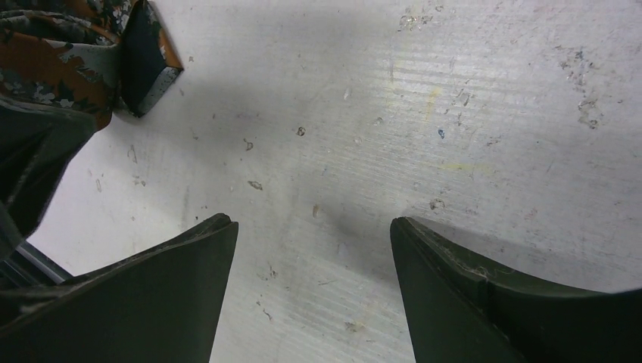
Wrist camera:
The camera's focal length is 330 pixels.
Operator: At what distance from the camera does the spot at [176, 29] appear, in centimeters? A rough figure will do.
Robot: Estimated at 21 cm.
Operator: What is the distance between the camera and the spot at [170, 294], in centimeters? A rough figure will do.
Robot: Around 9 cm.
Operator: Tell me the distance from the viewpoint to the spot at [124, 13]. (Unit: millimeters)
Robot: I'd estimate 227 mm.
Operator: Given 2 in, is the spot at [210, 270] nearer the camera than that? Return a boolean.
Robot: False
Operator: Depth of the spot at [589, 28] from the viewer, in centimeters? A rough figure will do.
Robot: Close to 11 cm.
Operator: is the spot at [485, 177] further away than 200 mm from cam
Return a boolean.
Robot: False
